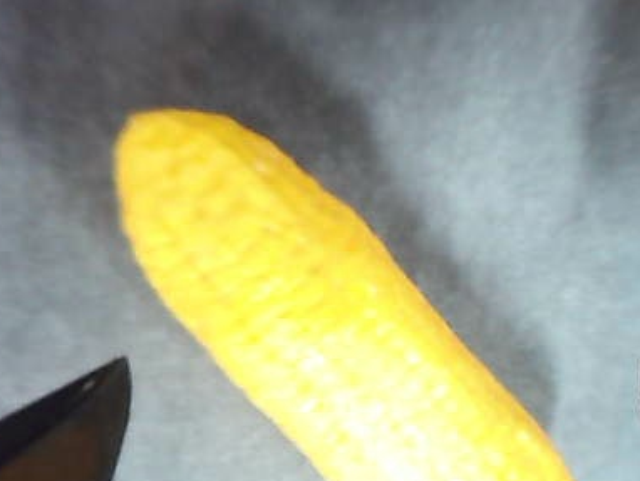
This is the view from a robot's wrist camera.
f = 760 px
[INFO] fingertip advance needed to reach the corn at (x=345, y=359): 8 mm
